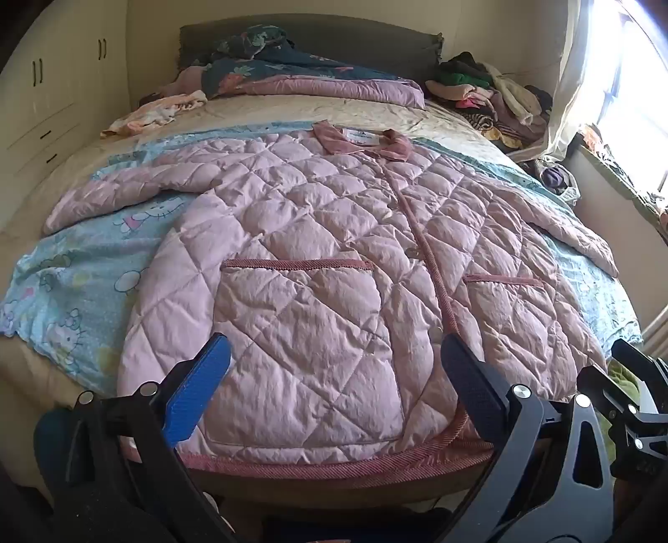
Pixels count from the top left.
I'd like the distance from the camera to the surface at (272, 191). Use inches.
approx. 13.1 in
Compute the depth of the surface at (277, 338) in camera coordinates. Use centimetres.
approx. 18.6 cm
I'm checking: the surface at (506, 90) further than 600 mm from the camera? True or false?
true
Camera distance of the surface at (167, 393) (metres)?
approx. 0.060 m
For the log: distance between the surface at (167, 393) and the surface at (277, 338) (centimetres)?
approx. 12.7 cm
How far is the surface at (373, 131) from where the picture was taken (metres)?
approx. 0.588 m
